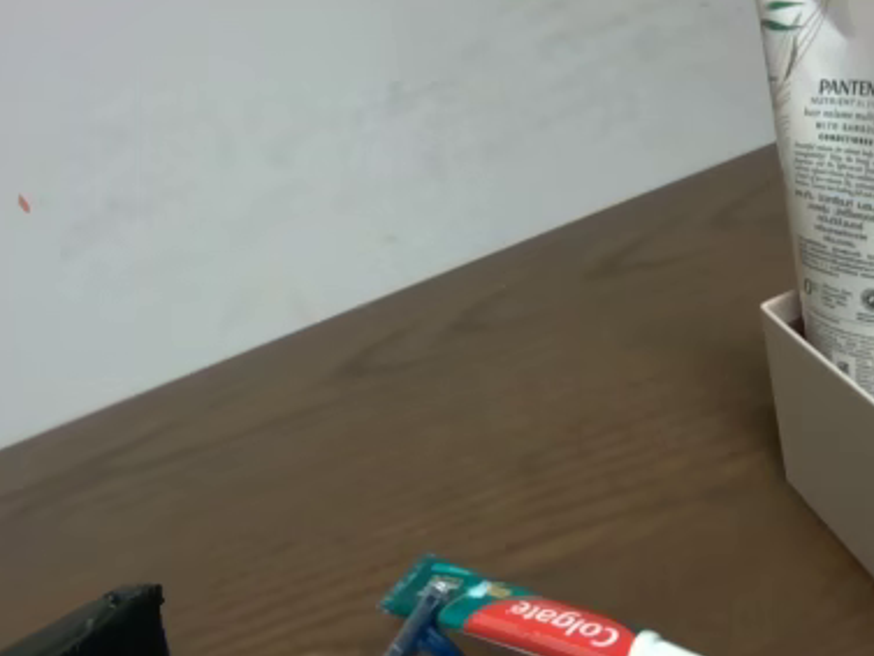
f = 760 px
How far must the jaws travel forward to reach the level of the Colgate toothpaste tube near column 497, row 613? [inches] 5.8 in
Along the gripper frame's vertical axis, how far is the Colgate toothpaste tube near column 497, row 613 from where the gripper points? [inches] 5.8 in down
